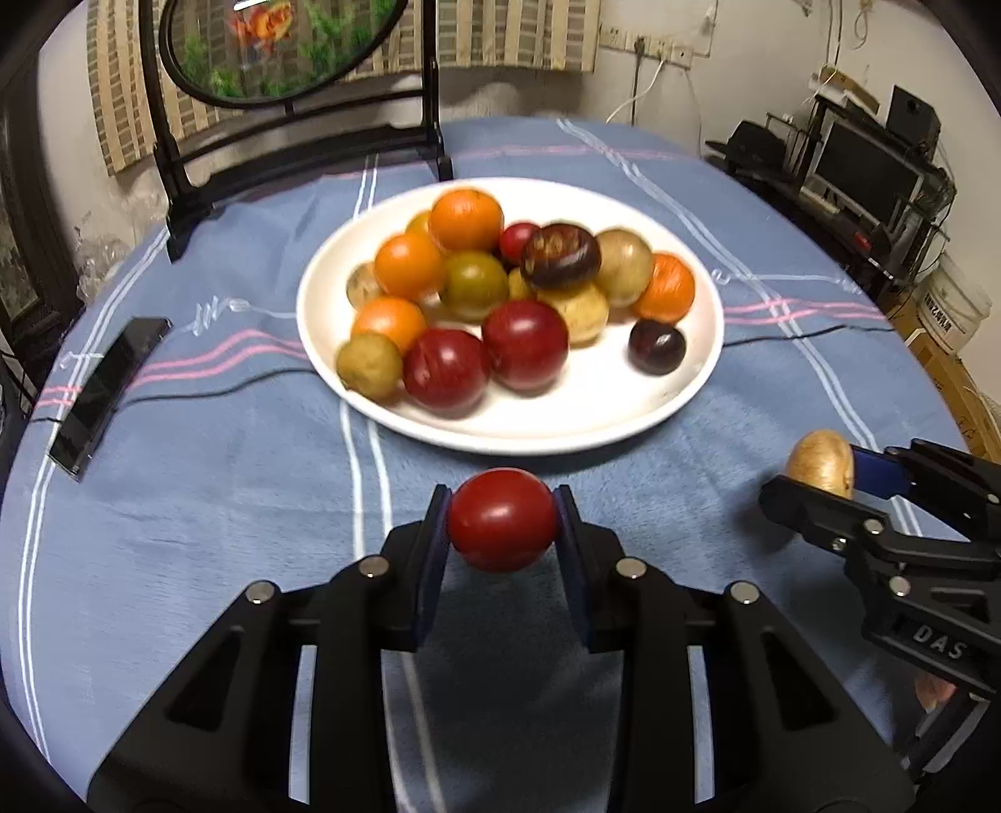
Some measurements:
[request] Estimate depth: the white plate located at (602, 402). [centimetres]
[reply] About 18.7 cm
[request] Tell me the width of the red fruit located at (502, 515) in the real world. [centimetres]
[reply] About 3.0 cm
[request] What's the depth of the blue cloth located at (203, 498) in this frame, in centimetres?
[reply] About 14.7 cm
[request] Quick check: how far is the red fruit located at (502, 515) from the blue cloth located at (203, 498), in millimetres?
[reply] About 160 mm
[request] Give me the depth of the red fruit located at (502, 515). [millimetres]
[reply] About 97 mm
